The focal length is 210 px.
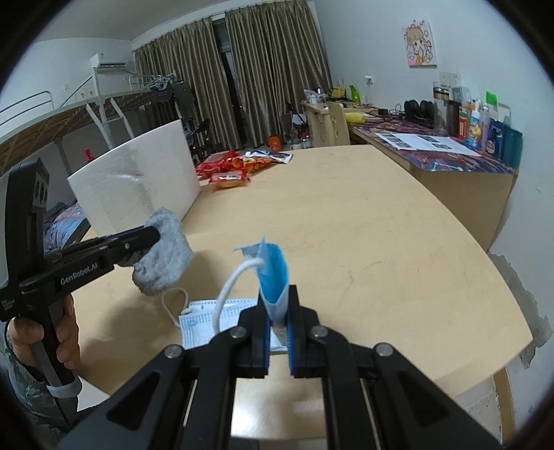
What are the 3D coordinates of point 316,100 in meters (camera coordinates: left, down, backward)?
(-0.473, -1.608, -2.126)

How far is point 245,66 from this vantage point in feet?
8.533

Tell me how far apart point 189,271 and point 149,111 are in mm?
4315

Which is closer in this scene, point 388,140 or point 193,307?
point 193,307

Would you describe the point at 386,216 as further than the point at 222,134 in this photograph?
No

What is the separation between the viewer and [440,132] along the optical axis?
24.76 inches

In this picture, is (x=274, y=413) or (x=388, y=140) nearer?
(x=274, y=413)

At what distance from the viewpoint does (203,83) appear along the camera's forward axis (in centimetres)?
275.7

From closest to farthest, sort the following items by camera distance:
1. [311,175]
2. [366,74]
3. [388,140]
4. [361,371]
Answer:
[361,371] < [311,175] < [388,140] < [366,74]

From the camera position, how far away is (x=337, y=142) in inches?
36.78

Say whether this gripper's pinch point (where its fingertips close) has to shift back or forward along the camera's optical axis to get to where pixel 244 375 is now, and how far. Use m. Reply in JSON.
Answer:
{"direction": "back", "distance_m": 0.063}

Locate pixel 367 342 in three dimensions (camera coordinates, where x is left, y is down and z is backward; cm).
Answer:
(-7.0, 8.2, -13.8)

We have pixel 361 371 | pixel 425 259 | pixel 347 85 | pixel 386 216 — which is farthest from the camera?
pixel 347 85

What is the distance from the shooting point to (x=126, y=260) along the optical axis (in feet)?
0.517

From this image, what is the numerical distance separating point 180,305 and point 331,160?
1.340 ft

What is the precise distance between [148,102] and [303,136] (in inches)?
117.43

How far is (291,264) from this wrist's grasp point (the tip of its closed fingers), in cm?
9.0

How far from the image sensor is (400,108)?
99.6 cm

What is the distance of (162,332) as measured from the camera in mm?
169

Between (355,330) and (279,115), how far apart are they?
3.616 m

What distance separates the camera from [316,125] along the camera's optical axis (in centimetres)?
209.0

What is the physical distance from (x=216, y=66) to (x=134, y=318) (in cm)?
387.3

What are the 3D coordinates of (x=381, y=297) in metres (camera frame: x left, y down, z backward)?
(-0.093, 0.055, -0.167)

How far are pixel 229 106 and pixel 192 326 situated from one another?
3773 millimetres

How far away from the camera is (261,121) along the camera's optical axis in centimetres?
318.8

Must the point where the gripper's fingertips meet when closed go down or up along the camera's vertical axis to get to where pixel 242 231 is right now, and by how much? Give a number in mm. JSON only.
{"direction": "up", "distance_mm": 42}

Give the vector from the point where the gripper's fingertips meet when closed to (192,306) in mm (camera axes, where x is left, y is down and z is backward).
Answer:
(72, 23, -32)
